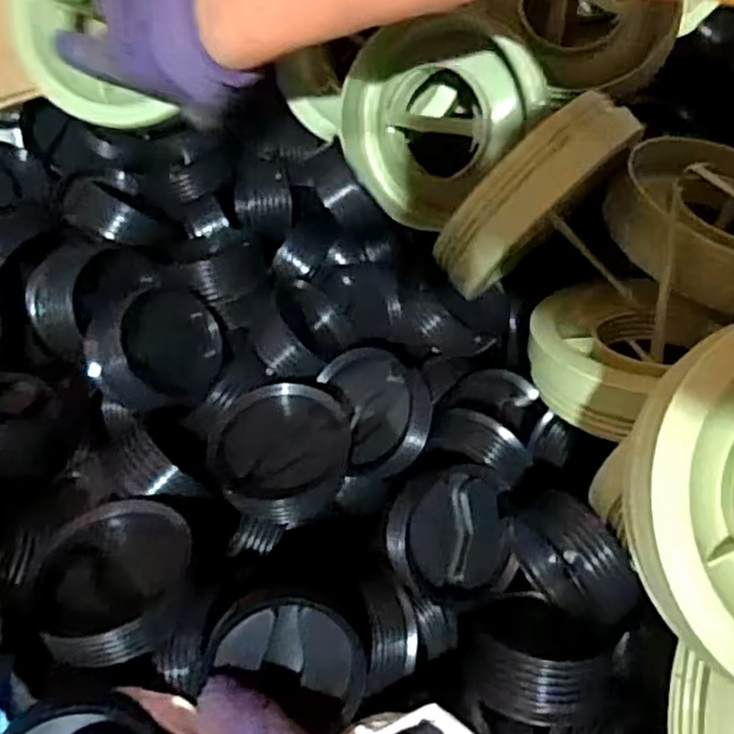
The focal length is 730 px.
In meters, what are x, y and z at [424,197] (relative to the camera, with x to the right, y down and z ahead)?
(0.040, -0.113, 0.471)

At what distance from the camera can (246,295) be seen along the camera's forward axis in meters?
0.451

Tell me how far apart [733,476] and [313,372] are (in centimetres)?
23.7

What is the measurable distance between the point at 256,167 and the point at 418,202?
0.414 feet

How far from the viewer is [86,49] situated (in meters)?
0.462

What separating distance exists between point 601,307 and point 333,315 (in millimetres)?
166

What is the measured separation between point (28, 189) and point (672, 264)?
1.455ft

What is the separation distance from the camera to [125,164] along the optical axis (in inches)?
21.50

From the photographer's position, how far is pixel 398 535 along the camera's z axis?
38.6 cm

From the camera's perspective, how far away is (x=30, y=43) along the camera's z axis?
48.6 centimetres

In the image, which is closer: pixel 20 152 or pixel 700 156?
pixel 700 156

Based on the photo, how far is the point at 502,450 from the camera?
0.401 metres

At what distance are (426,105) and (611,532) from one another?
31.7 centimetres

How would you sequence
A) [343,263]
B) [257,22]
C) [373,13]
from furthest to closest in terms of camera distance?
[343,263]
[257,22]
[373,13]

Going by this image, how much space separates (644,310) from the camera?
0.395m

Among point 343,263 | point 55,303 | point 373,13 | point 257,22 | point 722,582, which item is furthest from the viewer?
point 343,263

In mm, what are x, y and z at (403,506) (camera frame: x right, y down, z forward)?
(22, 72, 391)

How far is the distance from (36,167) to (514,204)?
1.214 feet

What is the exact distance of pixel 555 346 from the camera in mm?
360

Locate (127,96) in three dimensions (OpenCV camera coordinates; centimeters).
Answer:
(-15.4, -18.0, 48.8)

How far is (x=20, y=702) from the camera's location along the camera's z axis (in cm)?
34.7

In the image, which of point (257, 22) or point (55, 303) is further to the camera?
point (55, 303)

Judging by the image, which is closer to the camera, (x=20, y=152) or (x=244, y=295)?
(x=244, y=295)
